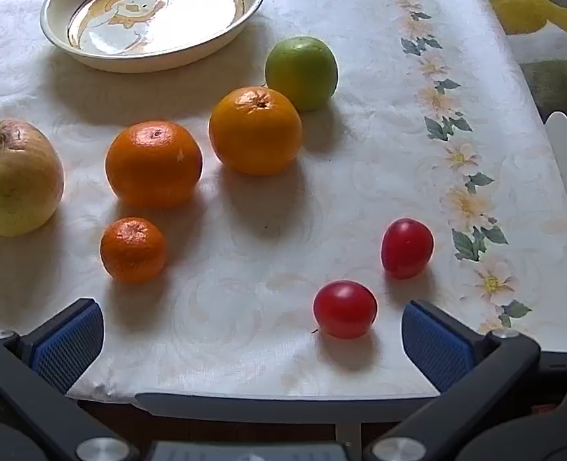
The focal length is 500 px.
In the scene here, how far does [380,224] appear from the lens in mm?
307

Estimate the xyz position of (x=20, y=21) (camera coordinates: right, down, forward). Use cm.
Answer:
(-25.9, -20.3, 41.8)

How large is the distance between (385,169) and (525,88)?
0.491 ft

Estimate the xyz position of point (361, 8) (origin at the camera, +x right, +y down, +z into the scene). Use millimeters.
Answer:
(75, -204, 432)

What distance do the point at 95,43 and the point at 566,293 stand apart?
0.404 m

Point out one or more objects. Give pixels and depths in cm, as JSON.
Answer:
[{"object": "floral cloth", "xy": [309, 190], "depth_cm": 31.9}, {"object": "green apple", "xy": [302, 71], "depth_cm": 32.9}, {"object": "mandarin", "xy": [134, 249], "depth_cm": 26.0}]

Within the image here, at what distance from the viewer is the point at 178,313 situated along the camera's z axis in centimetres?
27.0

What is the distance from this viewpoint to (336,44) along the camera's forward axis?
0.402 m

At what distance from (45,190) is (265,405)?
0.555ft

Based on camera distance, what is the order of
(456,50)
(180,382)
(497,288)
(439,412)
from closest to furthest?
(439,412), (180,382), (497,288), (456,50)

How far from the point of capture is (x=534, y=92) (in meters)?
0.572

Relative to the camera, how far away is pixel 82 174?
1.046ft

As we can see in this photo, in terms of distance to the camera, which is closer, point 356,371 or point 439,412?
point 439,412

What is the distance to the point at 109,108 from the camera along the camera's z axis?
353mm

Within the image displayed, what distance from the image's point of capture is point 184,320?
0.877 feet

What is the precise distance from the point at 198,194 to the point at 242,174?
31 mm

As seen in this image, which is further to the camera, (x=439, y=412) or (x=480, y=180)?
(x=480, y=180)

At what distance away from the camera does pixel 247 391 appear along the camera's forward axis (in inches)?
9.70
